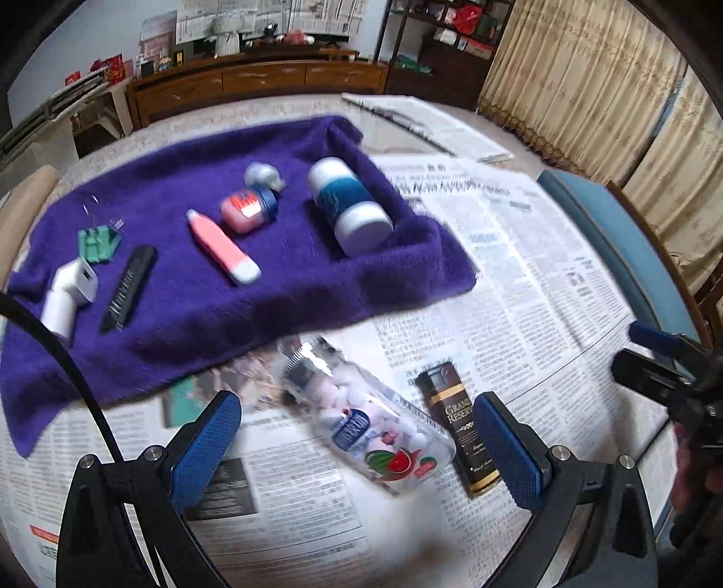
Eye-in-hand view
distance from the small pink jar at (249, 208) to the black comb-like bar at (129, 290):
10.0 cm
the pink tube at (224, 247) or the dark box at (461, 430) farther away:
the pink tube
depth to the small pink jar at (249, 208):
17.2 cm
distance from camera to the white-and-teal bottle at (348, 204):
16.7 cm
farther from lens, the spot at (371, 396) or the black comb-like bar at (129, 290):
the black comb-like bar at (129, 290)
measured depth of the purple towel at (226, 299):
11.9 cm
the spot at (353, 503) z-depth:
11.5 cm
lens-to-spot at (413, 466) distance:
10.2 cm
